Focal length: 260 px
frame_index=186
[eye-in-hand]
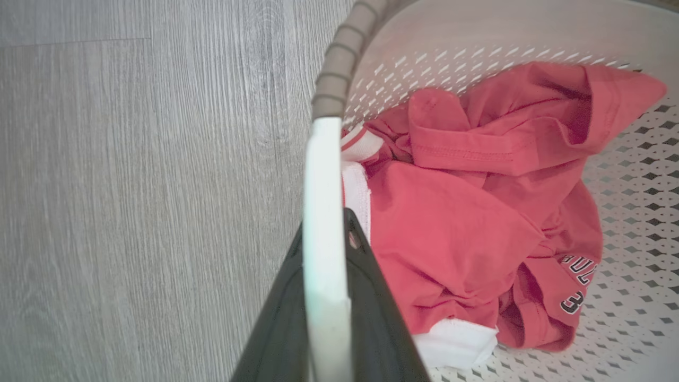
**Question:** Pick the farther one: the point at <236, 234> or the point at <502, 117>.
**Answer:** The point at <236, 234>

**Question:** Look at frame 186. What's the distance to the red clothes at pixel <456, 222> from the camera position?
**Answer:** 18.2 cm

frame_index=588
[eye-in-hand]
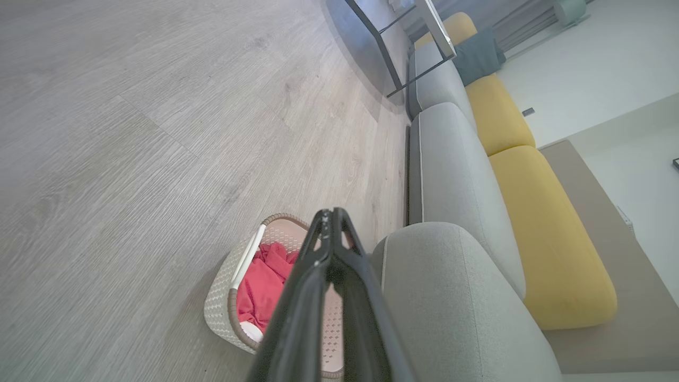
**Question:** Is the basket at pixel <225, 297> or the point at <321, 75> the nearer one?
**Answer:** The basket at pixel <225, 297>

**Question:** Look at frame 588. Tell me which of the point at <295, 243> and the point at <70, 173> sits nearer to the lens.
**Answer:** The point at <70, 173>

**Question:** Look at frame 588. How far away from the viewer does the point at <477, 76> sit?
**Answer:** 287.4 cm

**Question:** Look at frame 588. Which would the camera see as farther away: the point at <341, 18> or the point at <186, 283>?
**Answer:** The point at <341, 18>

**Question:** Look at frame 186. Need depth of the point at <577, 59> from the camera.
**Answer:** 16.4 cm

